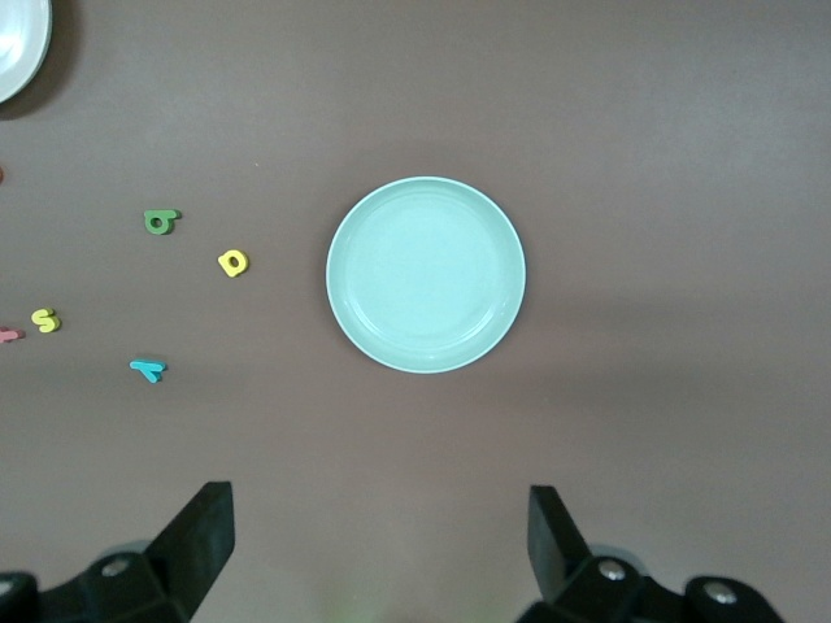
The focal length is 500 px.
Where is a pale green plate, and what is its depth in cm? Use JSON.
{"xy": [425, 266], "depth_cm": 51.9}
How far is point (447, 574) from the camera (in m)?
0.619
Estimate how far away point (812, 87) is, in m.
0.482
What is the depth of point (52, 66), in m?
0.471
